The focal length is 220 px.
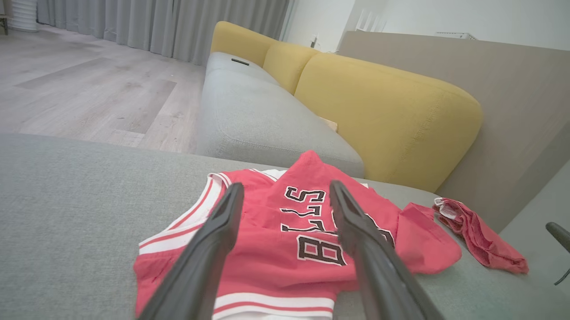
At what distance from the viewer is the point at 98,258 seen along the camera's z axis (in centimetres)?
17.9

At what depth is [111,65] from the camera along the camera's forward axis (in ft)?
6.217

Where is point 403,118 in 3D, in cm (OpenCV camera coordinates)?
(40.8, -17.9, 74.0)

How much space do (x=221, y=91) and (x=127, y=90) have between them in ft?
3.449

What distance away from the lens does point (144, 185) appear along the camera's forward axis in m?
0.273

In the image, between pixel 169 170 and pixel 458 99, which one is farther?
pixel 458 99

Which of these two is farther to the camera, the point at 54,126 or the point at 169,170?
the point at 54,126

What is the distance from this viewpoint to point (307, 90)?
1.451 metres

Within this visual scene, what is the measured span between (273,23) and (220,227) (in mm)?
3874

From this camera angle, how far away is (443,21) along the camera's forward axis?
4.035 ft

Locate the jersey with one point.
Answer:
[275, 270]

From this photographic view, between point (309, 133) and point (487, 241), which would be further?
point (309, 133)

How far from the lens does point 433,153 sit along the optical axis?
2.437 ft

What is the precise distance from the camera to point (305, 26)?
2452 mm

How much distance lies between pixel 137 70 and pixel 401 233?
2529 mm

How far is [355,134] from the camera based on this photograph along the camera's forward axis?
94.8 cm

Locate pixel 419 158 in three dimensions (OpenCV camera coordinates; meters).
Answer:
(0.464, -0.040, 0.744)

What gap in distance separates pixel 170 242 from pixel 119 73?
2231mm
